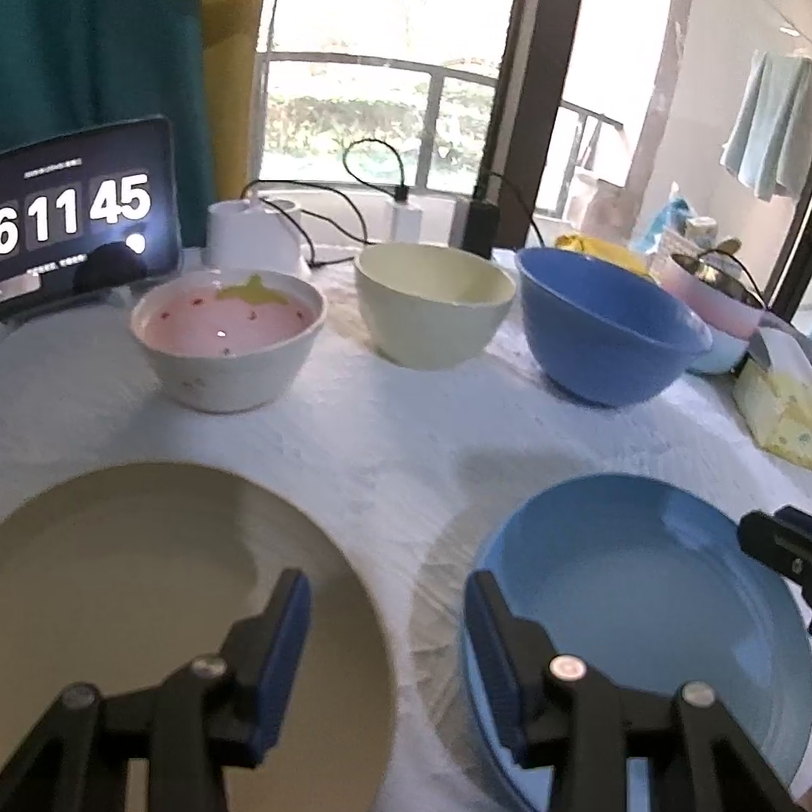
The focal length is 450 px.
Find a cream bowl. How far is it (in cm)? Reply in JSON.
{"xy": [431, 304], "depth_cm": 26.5}
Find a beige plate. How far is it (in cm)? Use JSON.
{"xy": [91, 585], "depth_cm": 17.0}
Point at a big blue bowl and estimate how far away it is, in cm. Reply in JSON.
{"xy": [608, 334], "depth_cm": 24.4}
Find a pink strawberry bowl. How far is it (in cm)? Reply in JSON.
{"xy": [228, 341], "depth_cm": 29.9}
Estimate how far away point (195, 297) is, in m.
0.279
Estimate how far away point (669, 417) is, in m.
0.329
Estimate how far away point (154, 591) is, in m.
0.176
